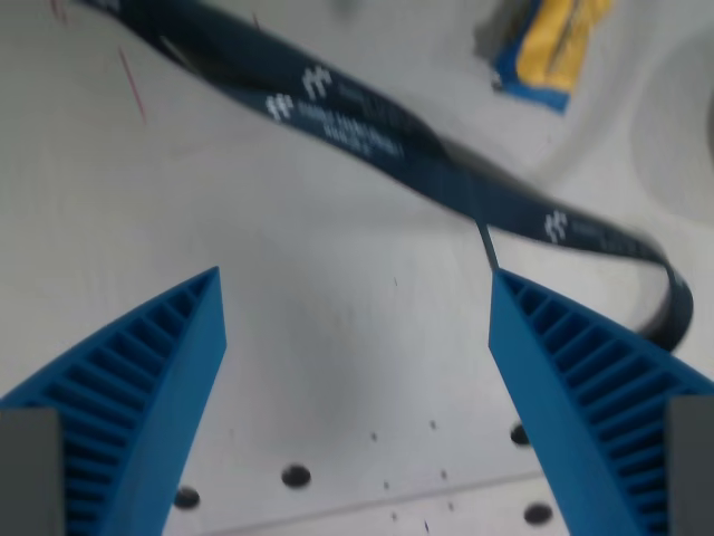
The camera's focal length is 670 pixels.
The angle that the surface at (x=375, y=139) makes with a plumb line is 76 degrees.
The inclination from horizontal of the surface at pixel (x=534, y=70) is 1 degree.
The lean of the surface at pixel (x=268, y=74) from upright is 74 degrees.
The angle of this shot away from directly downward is 23 degrees.
